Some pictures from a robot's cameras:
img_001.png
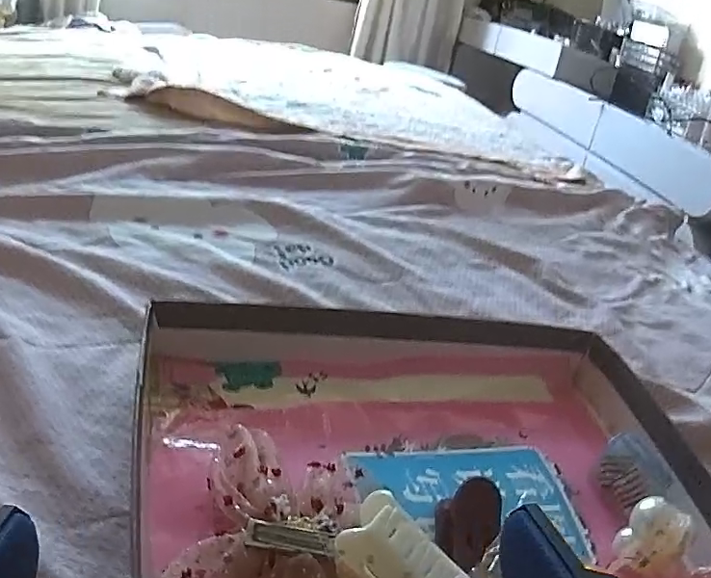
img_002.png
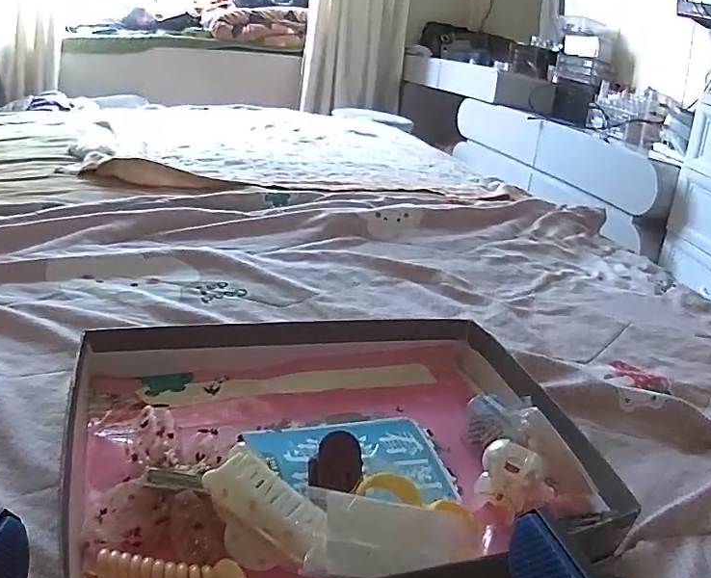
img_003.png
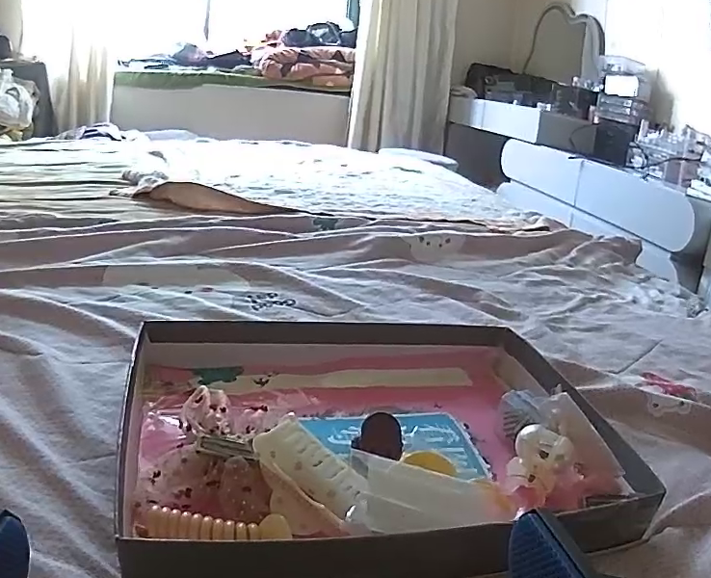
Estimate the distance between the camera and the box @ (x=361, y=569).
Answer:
24.6 centimeters.
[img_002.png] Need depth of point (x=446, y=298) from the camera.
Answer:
60.5 centimeters.
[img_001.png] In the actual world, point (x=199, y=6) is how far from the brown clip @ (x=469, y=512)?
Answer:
277.3 centimeters.
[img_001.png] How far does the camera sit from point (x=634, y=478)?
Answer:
29.1 centimeters.
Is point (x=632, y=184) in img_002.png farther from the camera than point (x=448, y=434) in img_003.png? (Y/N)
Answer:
Y.
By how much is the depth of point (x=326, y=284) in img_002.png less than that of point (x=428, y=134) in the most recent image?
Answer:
244.7 centimeters.
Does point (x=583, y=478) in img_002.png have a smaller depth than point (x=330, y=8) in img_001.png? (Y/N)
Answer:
Y.
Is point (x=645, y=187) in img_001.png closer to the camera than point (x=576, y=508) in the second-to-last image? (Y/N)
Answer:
N.
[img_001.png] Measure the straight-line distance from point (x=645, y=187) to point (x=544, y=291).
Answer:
138.9 centimeters.
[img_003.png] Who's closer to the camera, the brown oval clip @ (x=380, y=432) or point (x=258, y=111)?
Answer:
The brown oval clip @ (x=380, y=432).
